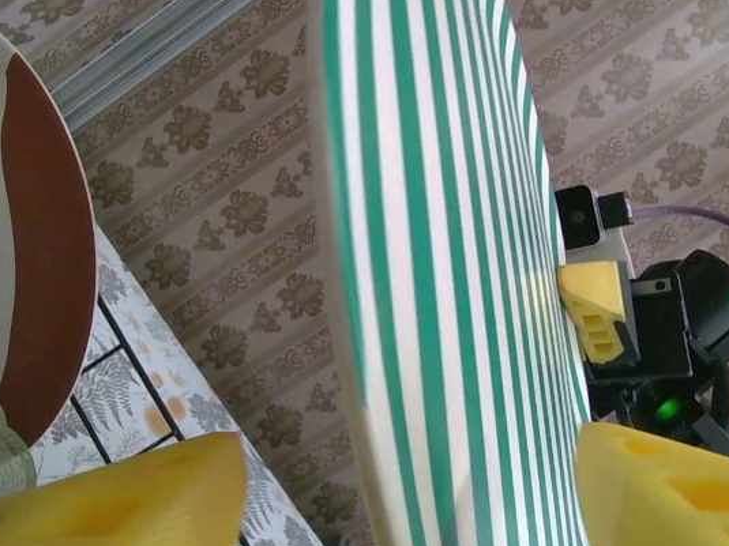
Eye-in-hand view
checking depth order, point <582, 226> or point <169, 75> nearer the camera?
Answer:
Point <582, 226>.
Which is farther away in this picture, point <695, 395> or point <349, 328>?
Answer:
Point <695, 395>.
What is the depth value of point <169, 455>?
Answer:
About 8.5 centimeters.
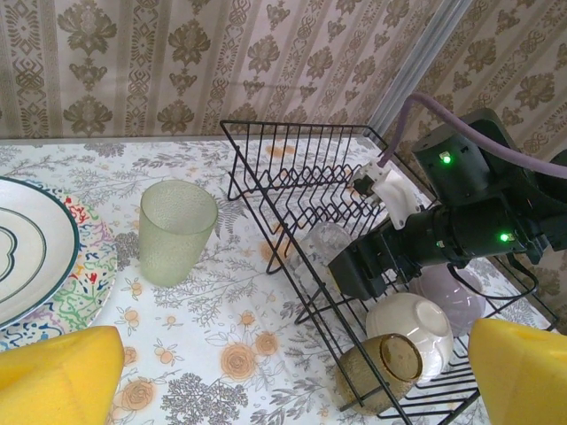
checking depth order, point <316, 50> or point <436, 312> nearer the camera?
Answer:
Point <436, 312>.
Which is farther away in this picture, point <28, 126> or point <541, 297>?
Answer:
Point <541, 297>.
What is the depth value of point <544, 315>?
Answer:
About 69.5 centimeters.
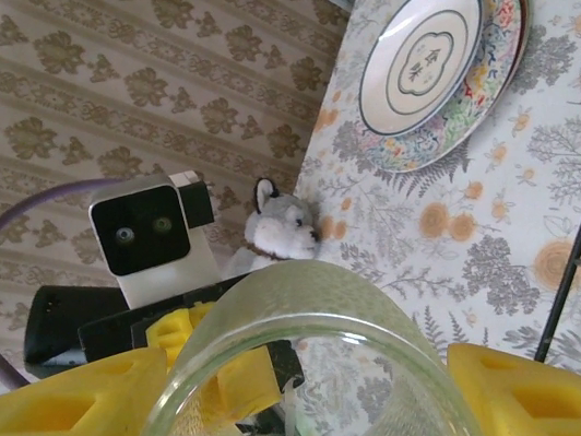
checking depth order, point <383, 232> or point <253, 308> nearer the camera?
Answer:
Point <253, 308>.
Which is farther away in this picture, point <474, 14> or point <117, 386>?
Answer:
Point <474, 14>.
What is the depth value of point <164, 77>?
Answer:
About 73.1 centimeters.
